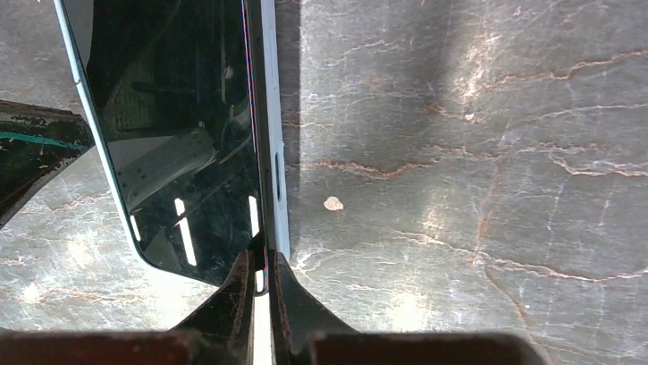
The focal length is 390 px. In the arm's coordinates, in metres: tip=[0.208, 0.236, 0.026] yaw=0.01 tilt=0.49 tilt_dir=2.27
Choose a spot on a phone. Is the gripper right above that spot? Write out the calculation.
Phone: at (172, 58)
Where the gripper would land: (276, 235)
Error right in the picture ≈ -0.030 m
Error up in the picture ≈ 0.072 m
Picture right, in the arm's axes = (cos(yaw), sin(yaw)) = (cos(0.01), sin(0.01)) = (1.000, 0.010)
Picture up, in the arm's axes = (-sin(yaw), cos(yaw)) = (-0.010, 1.000)
Move = error right * picture right + error up * picture up = -0.030 * (1.000, 0.010) + 0.072 * (-0.010, 1.000) = (-0.031, 0.072) m
New position = tip + move = (0.208, 0.236) + (-0.031, 0.072) = (0.177, 0.308) m
Length of the move = sqrt((-0.031)^2 + 0.072^2) = 0.078 m
Lined up (within 0.02 m)? 0.078 >= 0.02, so no
